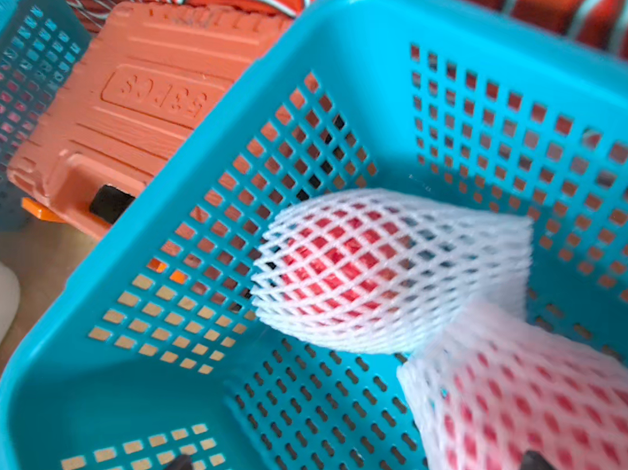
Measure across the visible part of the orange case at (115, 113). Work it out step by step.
Actual size ≈ 20.0 cm
Opposite edges: (38, 201), (211, 6)
Apparent size = √((211 − 38)² + (201 − 6)²) = 261 px
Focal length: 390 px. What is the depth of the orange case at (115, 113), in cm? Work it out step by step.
Distance from the camera = focal length × actual size ÷ apparent size = 390 × 20.0 ÷ 261 = 29.9 cm
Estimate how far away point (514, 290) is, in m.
0.17
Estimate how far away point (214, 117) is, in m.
0.19
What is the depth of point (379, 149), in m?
0.24
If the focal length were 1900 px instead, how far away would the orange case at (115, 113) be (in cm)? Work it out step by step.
Distance from the camera = focal length × actual size ÷ apparent size = 1900 × 20.0 ÷ 261 = 145.6 cm
